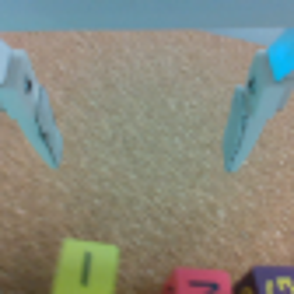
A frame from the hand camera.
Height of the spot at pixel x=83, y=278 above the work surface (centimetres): 3.5
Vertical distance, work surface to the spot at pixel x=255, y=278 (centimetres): 3.6
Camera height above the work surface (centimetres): 24.8
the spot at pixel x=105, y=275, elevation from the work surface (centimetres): 3.5
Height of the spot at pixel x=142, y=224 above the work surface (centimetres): 0.0
